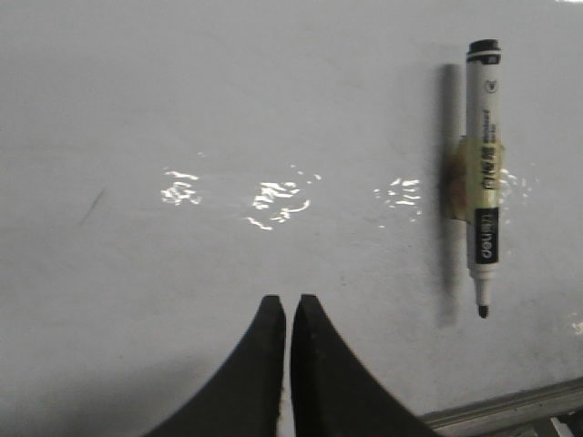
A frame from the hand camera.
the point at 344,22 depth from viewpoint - 0.213 m
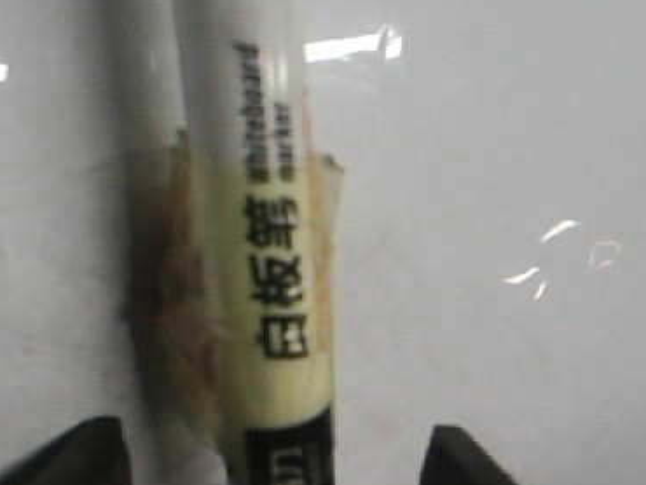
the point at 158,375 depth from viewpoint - 0.120 m
